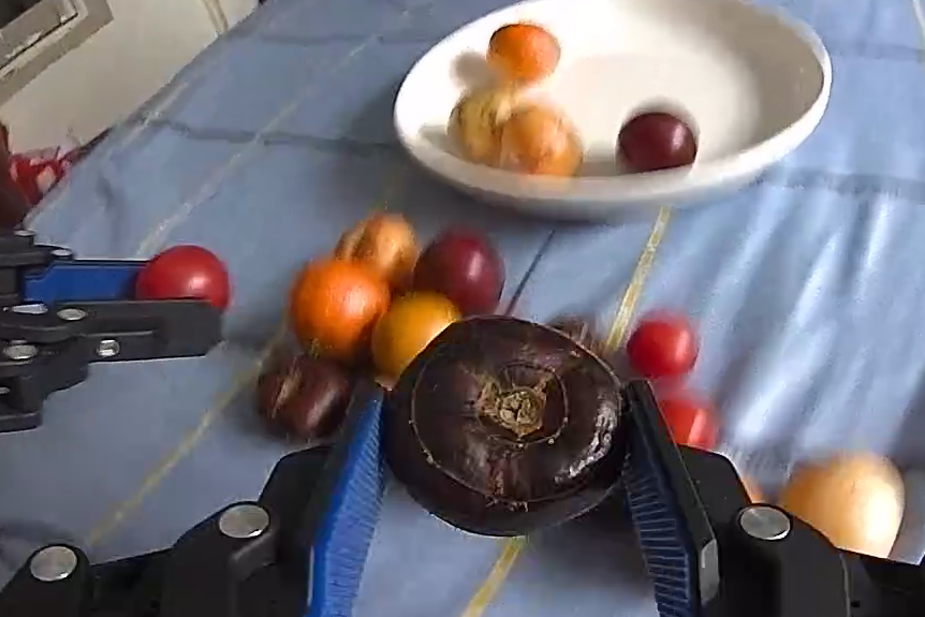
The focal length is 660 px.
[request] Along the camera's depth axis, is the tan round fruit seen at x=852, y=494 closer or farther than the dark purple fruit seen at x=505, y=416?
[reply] farther
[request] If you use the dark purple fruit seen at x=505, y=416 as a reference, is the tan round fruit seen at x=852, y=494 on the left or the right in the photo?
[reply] right
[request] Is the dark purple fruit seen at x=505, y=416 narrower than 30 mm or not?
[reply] no
